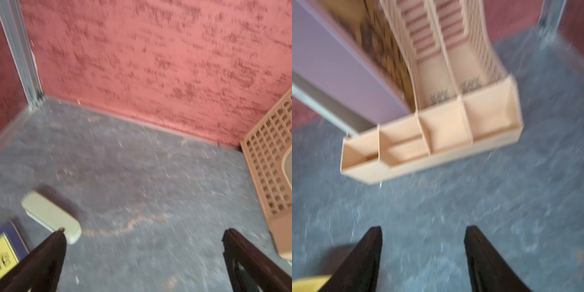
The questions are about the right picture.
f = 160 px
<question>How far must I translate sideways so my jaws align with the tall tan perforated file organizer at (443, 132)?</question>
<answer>Right 4.2 cm</answer>
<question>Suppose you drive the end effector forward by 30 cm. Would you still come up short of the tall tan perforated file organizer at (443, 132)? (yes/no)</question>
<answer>No</answer>
